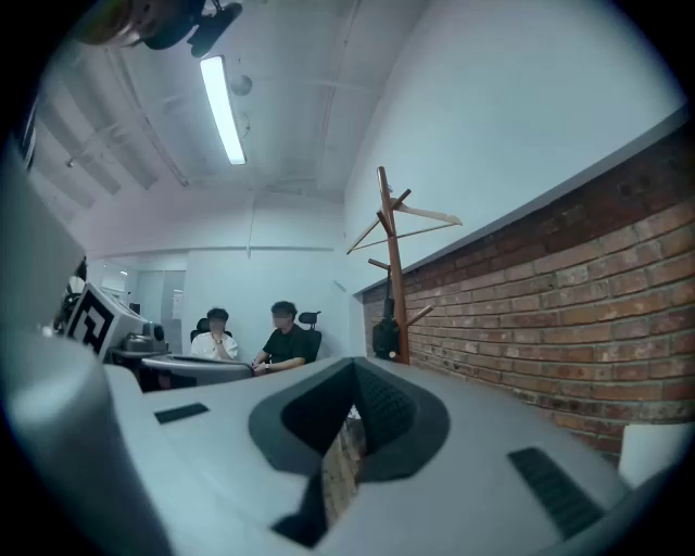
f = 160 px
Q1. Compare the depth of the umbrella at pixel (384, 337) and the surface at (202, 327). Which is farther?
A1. The surface at (202, 327).

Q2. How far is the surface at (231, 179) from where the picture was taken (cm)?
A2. 217.4 centimetres.

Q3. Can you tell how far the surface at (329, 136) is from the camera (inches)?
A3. 63.6 inches.

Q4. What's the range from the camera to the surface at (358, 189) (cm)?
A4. 187.2 centimetres.

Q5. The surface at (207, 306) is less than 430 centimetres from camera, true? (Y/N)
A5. Y.

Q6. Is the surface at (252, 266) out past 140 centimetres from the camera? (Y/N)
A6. Y.

